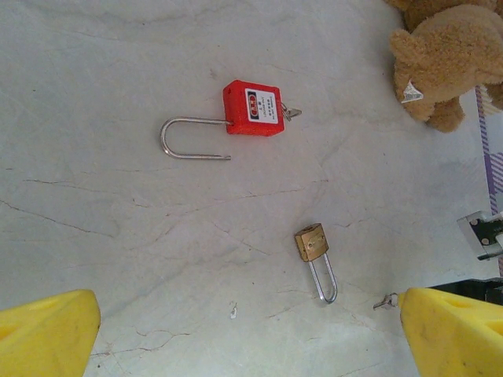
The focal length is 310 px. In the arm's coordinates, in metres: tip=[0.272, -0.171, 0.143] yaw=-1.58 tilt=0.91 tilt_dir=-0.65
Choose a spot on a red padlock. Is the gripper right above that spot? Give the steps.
Red padlock: pixel (253, 109)
Going straight down, the gripper lands at: (125, 283)
Error right in the picture ≈ 0.080 m
Error up in the picture ≈ 0.130 m
Picture right, in the arm's axes = (cos(yaw), sin(yaw)) = (cos(-1.58), sin(-1.58)) = (-0.009, -1.000)
Picture up, in the arm's axes = (-sin(yaw), cos(yaw)) = (1.000, -0.009)
Move = error right · picture right + error up · picture up = 0.080 · (-0.009, -1.000) + 0.130 · (1.000, -0.009) = (0.129, -0.081) m
Target = tip + move = (0.272, -0.171) + (0.129, -0.081) = (0.401, -0.252) m
Distance to move = √(0.129² + (-0.081)²) = 0.152 m
Lined up (within 0.02 m)? 0.152 ≥ 0.02, so no
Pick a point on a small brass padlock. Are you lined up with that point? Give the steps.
Small brass padlock: pixel (311, 242)
Going straight down, the gripper lands at: (125, 283)
Error right in the picture ≈ 0.153 m
Error up in the picture ≈ 0.029 m
Picture right, in the arm's axes = (cos(yaw), sin(yaw)) = (cos(-1.58), sin(-1.58)) = (-0.009, -1.000)
Picture up, in the arm's axes = (-sin(yaw), cos(yaw)) = (1.000, -0.009)
Move = error right · picture right + error up · picture up = 0.153 · (-0.009, -1.000) + 0.029 · (1.000, -0.009) = (0.028, -0.153) m
Target = tip + move = (0.272, -0.171) + (0.028, -0.153) = (0.300, -0.324) m
Distance to move = √(0.028² + (-0.153)²) = 0.156 m
Lined up (within 0.02 m)? 0.156 ≥ 0.02, so no
